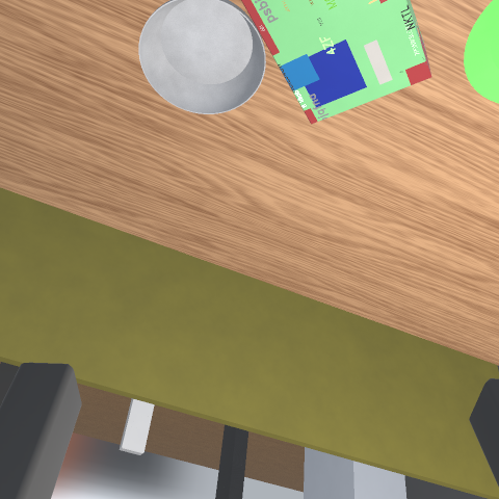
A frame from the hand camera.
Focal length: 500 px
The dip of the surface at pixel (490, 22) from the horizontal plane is 23 deg.
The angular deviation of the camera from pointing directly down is 52 deg.
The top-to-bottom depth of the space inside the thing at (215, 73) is 30 millimeters.
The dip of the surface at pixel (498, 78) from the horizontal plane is 23 deg.
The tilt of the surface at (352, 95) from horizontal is 0 deg.
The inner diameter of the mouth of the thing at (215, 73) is 116 millimeters.
